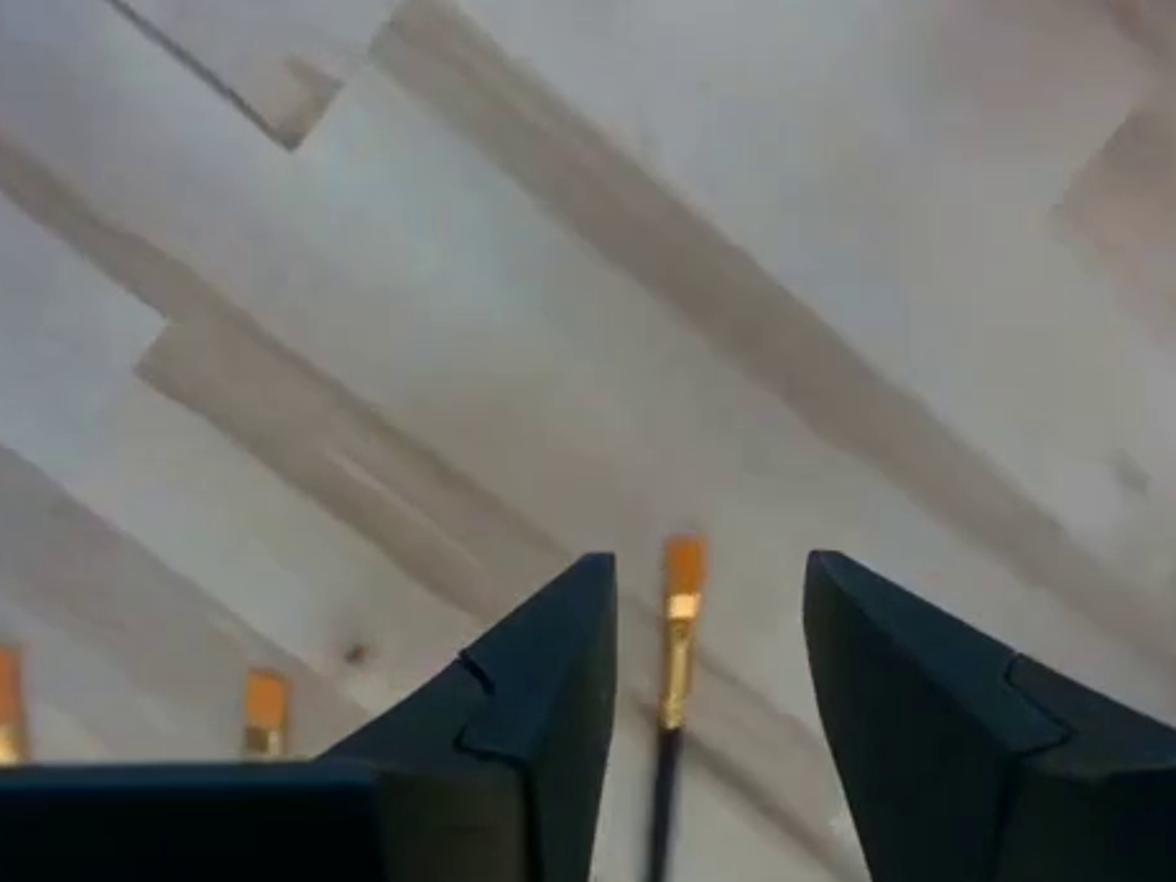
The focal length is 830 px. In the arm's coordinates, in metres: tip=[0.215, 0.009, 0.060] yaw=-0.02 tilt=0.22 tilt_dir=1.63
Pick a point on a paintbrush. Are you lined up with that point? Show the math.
Paintbrush: at (674, 669)
Spot straight below the gripper: (707, 490)
Offset right in the picture ≈ -0.007 m
Offset up in the picture ≈ -0.040 m
Picture right, in the arm's axes = (cos(yaw), sin(yaw)) = (cos(-0.02), sin(-0.02)) = (1.000, -0.020)
Picture up, in the arm's axes = (-sin(yaw), cos(yaw)) = (0.020, 1.000)
Move = offset right · picture right + offset up · picture up = -0.007 · (1.000, -0.020) + (-0.040) · (0.020, 1.000) = (-0.008, -0.040) m
Goal = tip + move = (0.215, 0.009) + (-0.008, -0.040) = (0.207, -0.031) m
Length of the move = √((-0.008)² + (-0.040)²) = 0.041 m
Lined up (within 0.02 m)? 0.041 ≥ 0.02, so no
